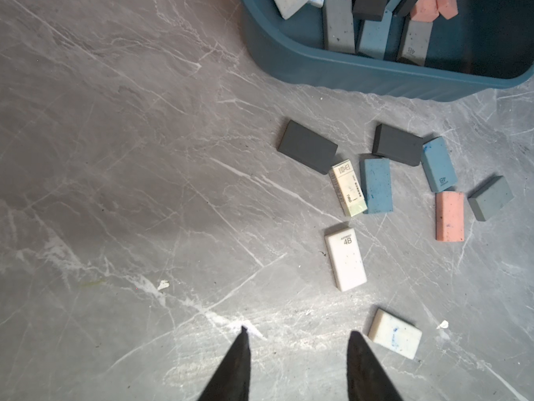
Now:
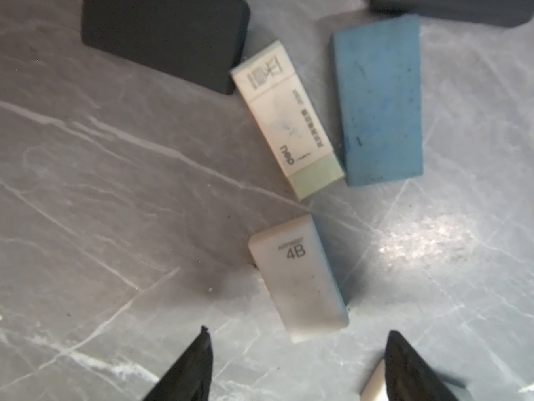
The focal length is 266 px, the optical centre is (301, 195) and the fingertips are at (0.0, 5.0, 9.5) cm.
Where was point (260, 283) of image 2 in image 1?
[325, 263]
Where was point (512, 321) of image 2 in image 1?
[428, 285]
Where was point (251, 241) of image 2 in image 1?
[328, 236]
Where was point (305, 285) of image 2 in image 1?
[350, 258]
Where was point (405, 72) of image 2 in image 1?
[386, 175]
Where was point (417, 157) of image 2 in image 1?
[391, 204]
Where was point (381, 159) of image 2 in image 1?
[379, 204]
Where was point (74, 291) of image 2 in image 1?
[224, 266]
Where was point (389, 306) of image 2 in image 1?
[380, 277]
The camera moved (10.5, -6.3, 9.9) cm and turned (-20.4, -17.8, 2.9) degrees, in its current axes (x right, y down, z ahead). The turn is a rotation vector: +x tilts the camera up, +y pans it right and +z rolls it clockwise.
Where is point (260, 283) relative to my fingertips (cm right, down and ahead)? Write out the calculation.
Same point in image 1: (325, 263)
Lens distortion: small
Without the rotation = (325, 263) rotated by (20.4, 17.8, -2.9) degrees = (414, 164)
Shift in x = 414 − 260 = 154 px
Pixels from centre = 414 − 301 = 113 px
Depth = (focal length × move right − pixels from centre × move ahead) / shift = (266 × 10.5 − 113 × 9.9) / 154 = (2793 − 1118.7) / 154 = 1674.3 / 154 = 10.9 cm
Right of the camera ≈ -1.7 cm
Down from the camera ≈ 3.3 cm
From the fingertips = (right, down, depth) − fingertips = (-1.7, 3.3, 10.9) − (0.0, 5.0, 9.5) = (-1.7, -1.7, 1.4) cm
Between the fingers? no
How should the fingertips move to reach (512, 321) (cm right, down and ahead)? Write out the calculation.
Same point in image 1: (428, 285)
Lens distortion: small
Without the rotation = (428, 285) rotated by (20.4, 17.8, -2.9) degrees = (543, 185)
Shift in y = 185 − 321 = -136 px
Pixels from centre = 185 − 195 = -10 px
Depth = (focal length × move down − pixels from centre × move ahead) / shift = (266 × (-6.3) − (-10) × 9.9) / (-136) = (-1675.8 − (-99)) / (-136) = -1576.8 / (-136) = 11.6 cm
Right of the camera ≈ 9.2 cm
Down from the camera ≈ 5.1 cm
From the fingertips = (right, down, depth) − fingertips = (9.2, 5.1, 11.6) − (0.0, 5.0, 9.5) = (9.2, 0.1, 2.1) cm
Between the fingers? no
